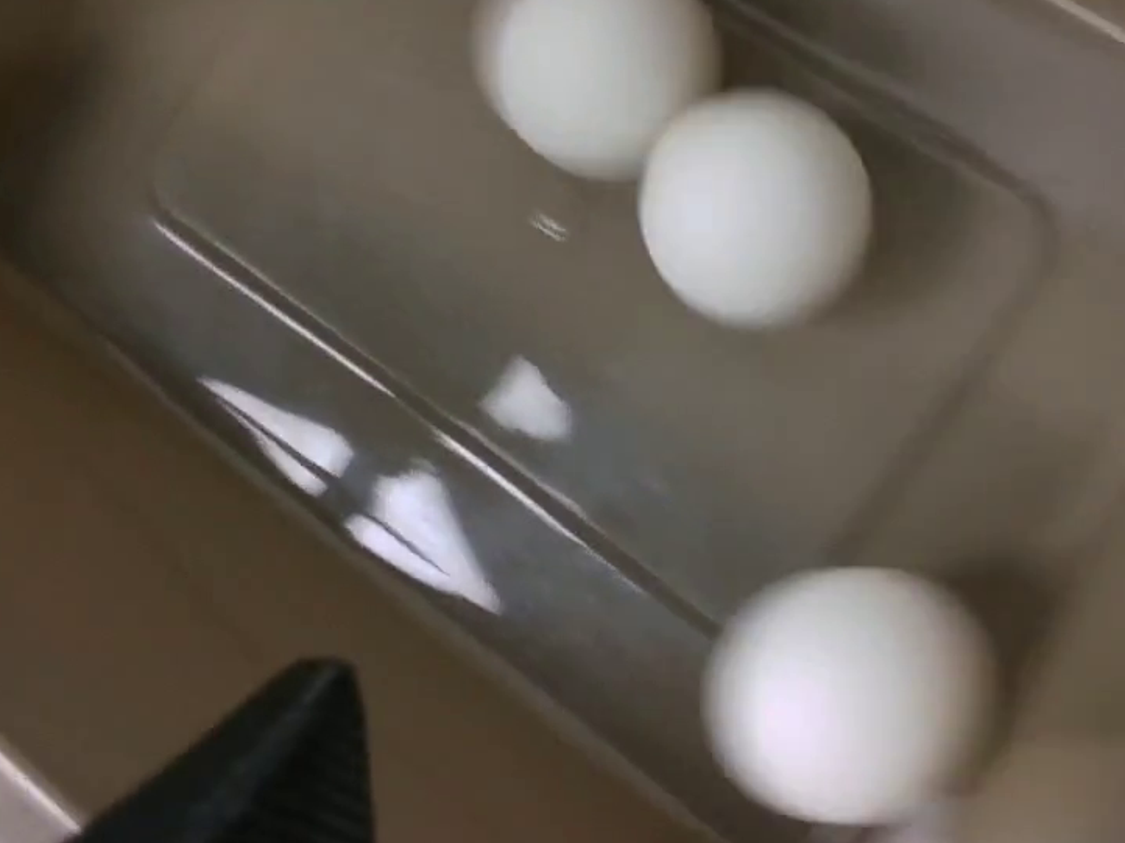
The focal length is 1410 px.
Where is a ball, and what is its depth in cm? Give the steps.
Pixel: (849, 691)
Endpoints: (849, 569), (849, 823)
Span in the image = 823 - 569 = 254 px
Real span ≈ 4.1 cm
Distance = focal length * real span / span in the image = 1410 * 4.1 / 254 = 22.8 cm
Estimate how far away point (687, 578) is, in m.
0.277
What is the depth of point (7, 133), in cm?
32.3
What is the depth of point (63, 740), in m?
0.215
